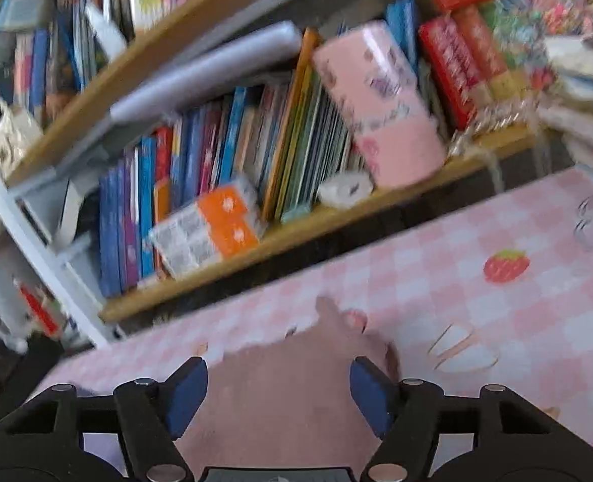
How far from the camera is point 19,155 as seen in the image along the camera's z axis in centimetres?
46.6

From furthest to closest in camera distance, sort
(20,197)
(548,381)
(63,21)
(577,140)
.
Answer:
(20,197)
(63,21)
(577,140)
(548,381)

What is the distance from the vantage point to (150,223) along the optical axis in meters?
0.555

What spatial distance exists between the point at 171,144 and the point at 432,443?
516 mm

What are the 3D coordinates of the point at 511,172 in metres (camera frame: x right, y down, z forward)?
(0.228, -0.077, 0.350)

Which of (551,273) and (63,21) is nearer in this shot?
(551,273)

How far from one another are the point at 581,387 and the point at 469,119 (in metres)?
0.338

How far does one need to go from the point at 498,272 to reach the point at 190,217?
0.364m

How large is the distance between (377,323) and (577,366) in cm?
15.6

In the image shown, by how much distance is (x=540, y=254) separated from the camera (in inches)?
9.43

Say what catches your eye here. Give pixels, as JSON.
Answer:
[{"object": "pink cloth", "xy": [284, 393]}]

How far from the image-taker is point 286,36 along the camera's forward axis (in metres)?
0.323

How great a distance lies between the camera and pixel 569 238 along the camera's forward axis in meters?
0.232

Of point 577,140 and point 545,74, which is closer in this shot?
point 577,140

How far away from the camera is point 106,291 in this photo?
2.085 ft

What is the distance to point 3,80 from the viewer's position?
44.4cm

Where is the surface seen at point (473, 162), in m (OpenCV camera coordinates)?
(0.183, -0.084, 0.356)

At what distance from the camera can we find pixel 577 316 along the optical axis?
0.573 feet
